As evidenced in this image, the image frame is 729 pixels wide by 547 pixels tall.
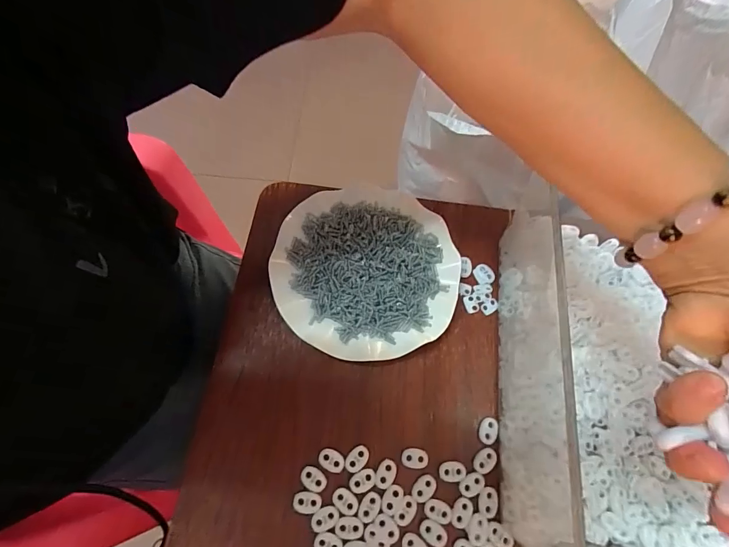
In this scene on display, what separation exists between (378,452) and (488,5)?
0.325 meters

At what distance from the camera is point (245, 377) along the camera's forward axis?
1.133 ft

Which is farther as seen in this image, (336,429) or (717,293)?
(336,429)

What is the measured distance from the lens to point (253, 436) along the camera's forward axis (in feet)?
1.062

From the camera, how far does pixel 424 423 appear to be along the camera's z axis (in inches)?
13.27

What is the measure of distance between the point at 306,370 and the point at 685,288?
285 mm

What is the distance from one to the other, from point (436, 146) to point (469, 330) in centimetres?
39.3

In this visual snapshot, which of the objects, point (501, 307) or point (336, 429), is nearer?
point (336, 429)

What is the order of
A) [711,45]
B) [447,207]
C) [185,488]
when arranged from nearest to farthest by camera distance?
[185,488] → [447,207] → [711,45]

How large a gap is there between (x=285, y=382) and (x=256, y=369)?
0.103 feet

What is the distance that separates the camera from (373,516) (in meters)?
0.304

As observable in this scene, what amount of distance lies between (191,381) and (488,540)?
36.1 centimetres

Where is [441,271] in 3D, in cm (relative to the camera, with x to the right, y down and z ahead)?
(7.9, -0.2, 37.6)

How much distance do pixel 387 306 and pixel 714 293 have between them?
23.7 centimetres

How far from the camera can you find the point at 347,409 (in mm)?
337

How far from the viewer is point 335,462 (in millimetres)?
318

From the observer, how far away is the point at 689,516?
0.298 metres

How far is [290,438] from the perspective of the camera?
0.325 meters

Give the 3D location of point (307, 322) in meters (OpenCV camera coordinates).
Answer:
(-0.054, 0.046, 0.350)

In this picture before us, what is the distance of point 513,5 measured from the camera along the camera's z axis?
0.182 m

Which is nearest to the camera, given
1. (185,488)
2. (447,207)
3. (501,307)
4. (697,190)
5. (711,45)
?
(697,190)

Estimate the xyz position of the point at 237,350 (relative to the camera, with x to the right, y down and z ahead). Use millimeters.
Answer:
(-122, 74, 356)

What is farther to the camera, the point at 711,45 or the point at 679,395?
the point at 711,45
